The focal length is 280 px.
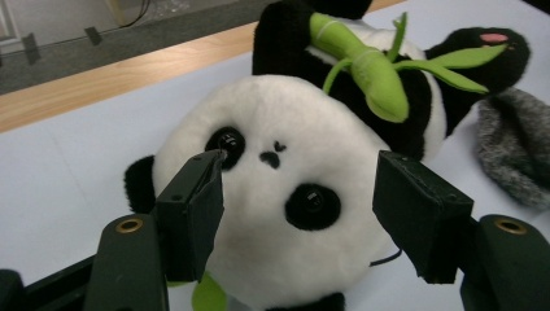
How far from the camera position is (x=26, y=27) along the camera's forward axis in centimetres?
127.6

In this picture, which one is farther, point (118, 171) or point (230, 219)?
point (118, 171)

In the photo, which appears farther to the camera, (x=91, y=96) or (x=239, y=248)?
(x=91, y=96)

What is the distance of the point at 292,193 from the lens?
138mm

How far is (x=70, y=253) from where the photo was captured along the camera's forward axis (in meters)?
0.189

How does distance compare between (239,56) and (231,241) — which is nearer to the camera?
(231,241)

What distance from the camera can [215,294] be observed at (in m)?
0.181

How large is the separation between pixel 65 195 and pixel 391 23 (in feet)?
1.363

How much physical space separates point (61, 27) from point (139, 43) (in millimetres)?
366

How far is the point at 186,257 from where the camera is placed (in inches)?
2.74

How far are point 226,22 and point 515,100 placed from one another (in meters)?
1.472

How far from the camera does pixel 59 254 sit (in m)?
0.187

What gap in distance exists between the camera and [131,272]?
53mm

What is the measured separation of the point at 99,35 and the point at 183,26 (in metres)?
0.396

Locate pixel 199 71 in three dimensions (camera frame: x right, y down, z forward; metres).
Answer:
(-0.079, -0.088, 0.293)

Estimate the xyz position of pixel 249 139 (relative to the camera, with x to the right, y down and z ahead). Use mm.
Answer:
(-13, -8, 142)

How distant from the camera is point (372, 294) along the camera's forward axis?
0.635ft
